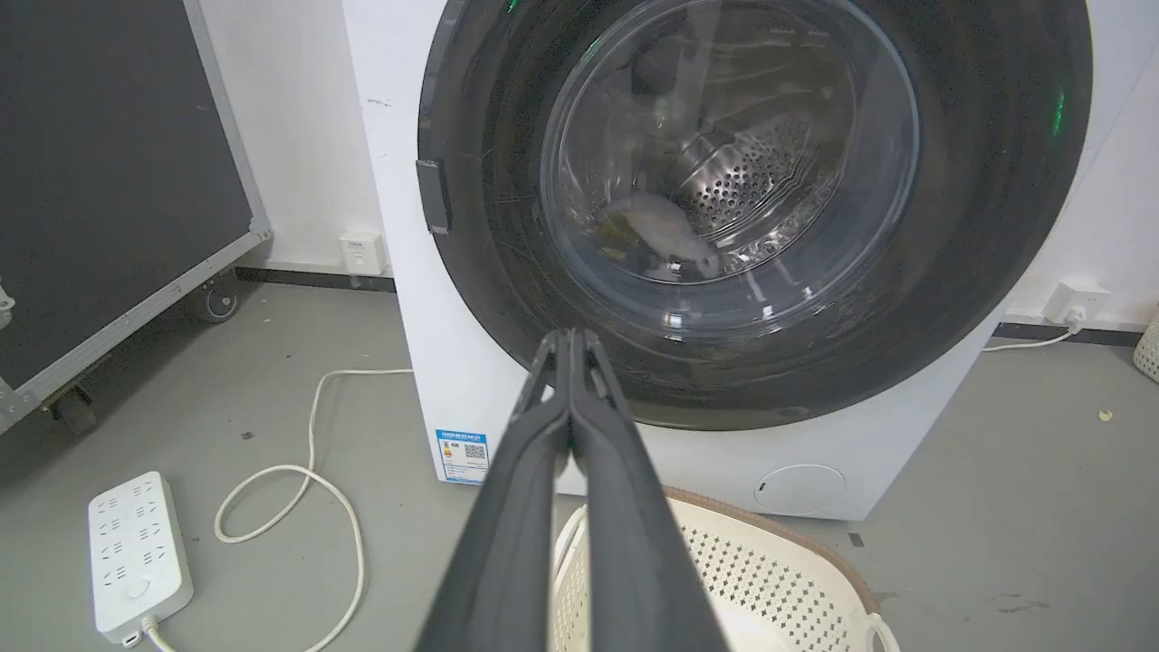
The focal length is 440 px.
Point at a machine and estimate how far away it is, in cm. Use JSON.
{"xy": [742, 182], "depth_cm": 40.9}
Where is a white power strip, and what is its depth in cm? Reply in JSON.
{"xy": [142, 585], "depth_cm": 51.7}
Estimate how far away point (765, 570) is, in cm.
49.6
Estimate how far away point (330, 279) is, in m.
1.181
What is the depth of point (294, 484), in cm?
67.9
